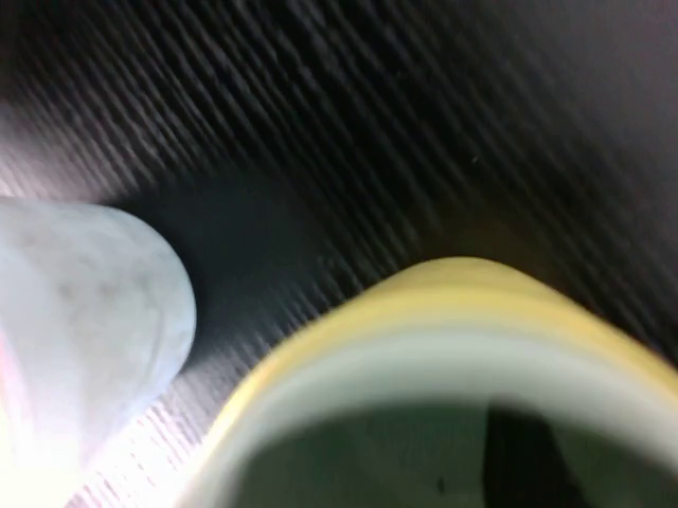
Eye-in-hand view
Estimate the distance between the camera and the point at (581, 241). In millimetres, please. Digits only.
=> 172
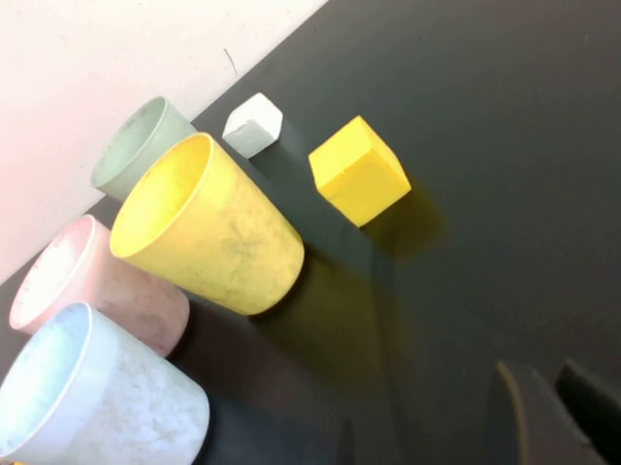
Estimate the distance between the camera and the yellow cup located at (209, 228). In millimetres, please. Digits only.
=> 282
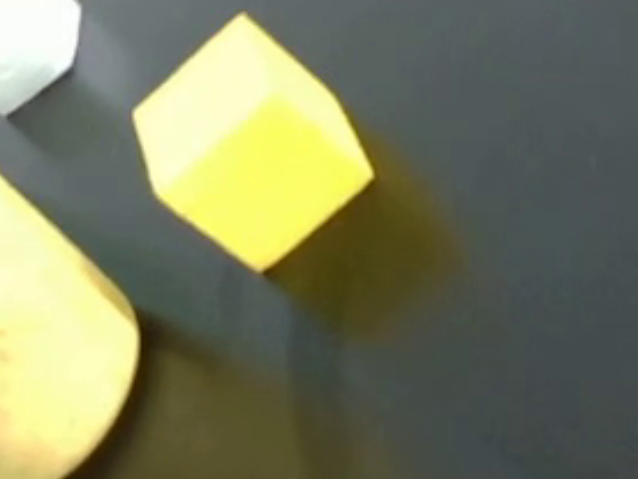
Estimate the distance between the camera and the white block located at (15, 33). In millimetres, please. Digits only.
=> 446
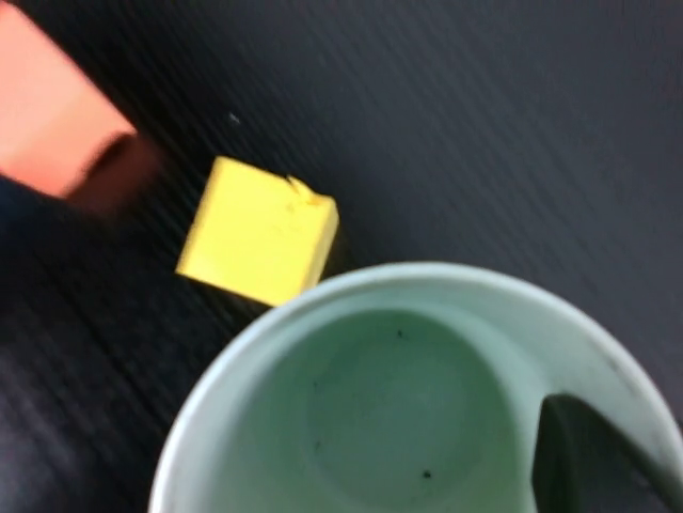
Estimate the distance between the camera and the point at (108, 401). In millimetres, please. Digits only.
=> 234
